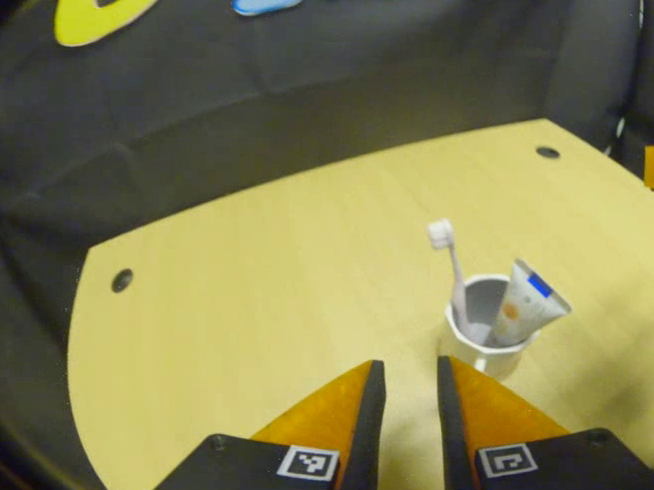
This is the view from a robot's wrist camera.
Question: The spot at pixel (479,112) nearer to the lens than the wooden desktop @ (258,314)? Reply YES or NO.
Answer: NO

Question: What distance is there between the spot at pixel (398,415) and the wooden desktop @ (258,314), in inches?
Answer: ~8.8 in

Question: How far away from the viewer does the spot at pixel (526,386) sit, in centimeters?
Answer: Looks like 26.2 cm.

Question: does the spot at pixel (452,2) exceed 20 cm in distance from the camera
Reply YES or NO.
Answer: YES

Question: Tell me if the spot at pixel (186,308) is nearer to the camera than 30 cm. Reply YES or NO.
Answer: NO

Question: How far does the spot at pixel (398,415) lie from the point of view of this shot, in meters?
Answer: The spot at pixel (398,415) sits about 0.279 m away.

